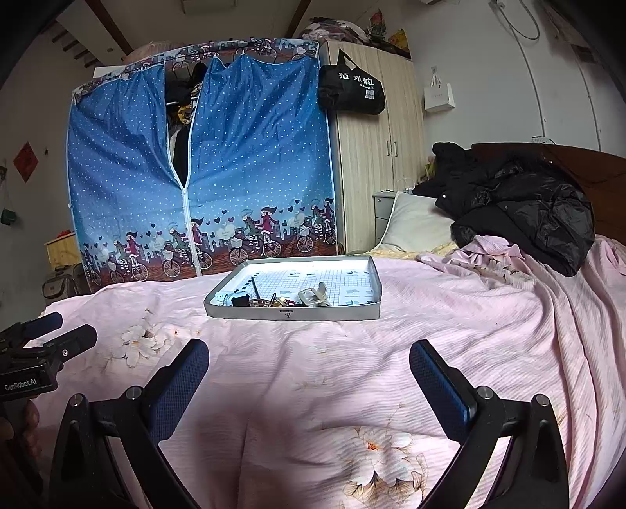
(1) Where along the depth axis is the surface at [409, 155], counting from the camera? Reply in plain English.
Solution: That's 1329 millimeters.
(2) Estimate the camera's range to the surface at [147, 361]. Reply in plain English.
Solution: Approximately 312 millimeters.
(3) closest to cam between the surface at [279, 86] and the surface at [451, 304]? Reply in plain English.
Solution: Looks like the surface at [451, 304].
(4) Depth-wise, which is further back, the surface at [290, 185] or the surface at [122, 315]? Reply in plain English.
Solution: The surface at [290, 185] is further away.
